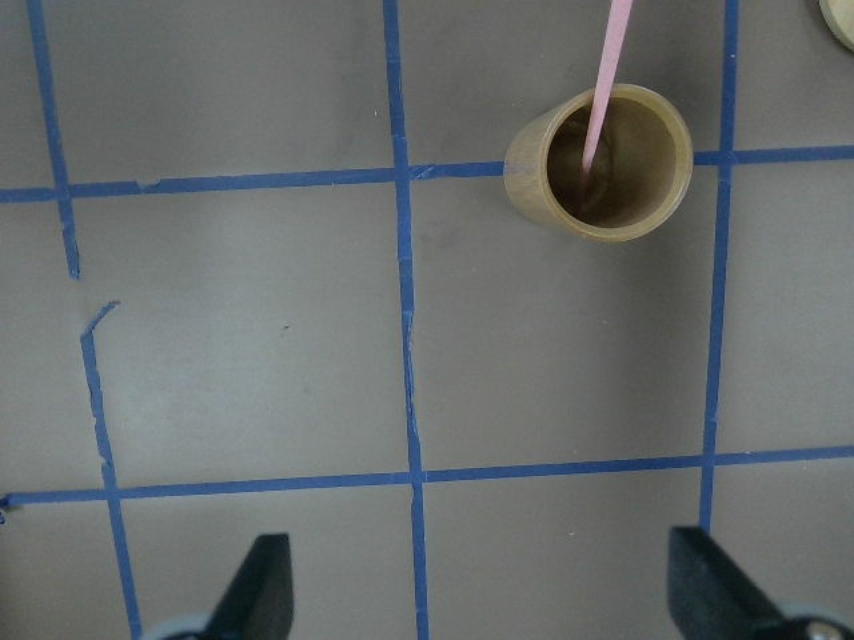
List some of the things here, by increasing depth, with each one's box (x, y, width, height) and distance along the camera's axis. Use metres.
- pink stick: [582, 0, 50, 188], 0.291 m
- beige cup: [504, 84, 189, 157], 0.383 m

